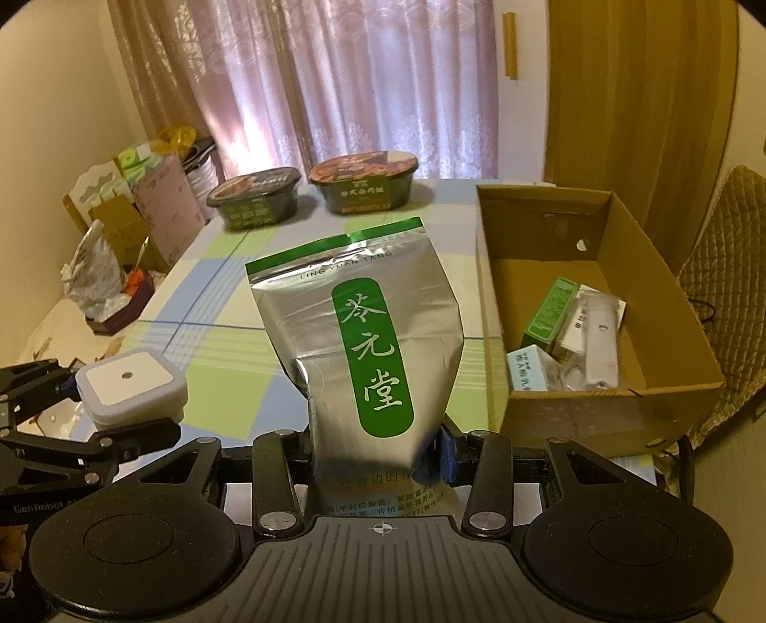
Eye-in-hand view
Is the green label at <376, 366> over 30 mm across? no
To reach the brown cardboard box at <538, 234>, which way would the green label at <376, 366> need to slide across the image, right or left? right
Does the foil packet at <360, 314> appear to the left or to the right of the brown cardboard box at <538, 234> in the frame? left
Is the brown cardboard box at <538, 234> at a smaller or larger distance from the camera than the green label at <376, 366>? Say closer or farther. farther
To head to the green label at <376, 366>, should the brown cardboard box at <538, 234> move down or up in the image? down
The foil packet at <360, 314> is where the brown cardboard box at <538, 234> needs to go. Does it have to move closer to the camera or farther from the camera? closer
